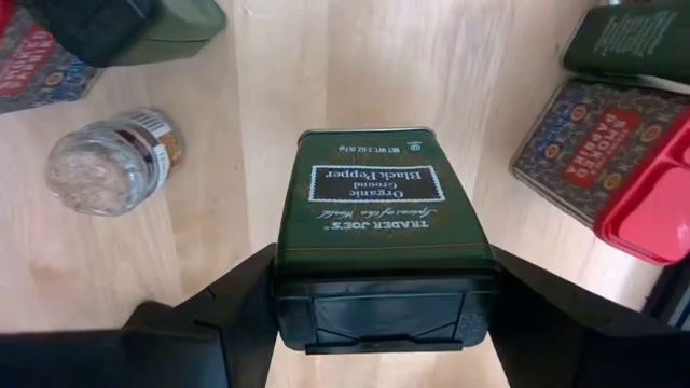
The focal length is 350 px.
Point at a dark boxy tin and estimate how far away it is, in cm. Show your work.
Pixel: (386, 268)
Edges: (278, 242), (484, 237)
Size in the image = √((484 − 278)² + (242 − 237)²) = 206 px
Real size ≈ 5.4 cm
Depth = focal length × real size / size in the image = 350 × 5.4 / 206 = 9.2 cm
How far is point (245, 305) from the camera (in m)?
0.070
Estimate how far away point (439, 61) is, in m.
0.186
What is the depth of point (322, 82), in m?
0.187
